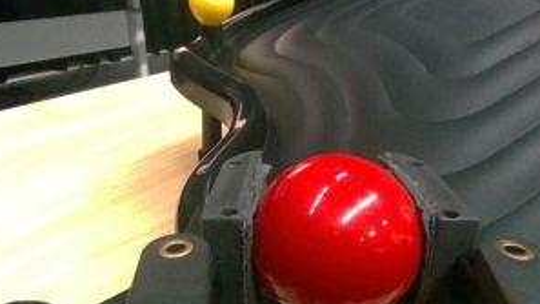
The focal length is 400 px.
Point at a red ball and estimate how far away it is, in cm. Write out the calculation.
Position in the image: (337, 228)
Edge pixels: (255, 241), (422, 241)
Apparent size = 422 - 255 = 167 px
Physical size: about 3.3 cm
Depth = focal length * physical size / apparent size = 400 * 3.3 / 167 = 7.9 cm
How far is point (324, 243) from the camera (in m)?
0.073
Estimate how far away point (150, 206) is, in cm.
29.3
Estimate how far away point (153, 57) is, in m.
2.301
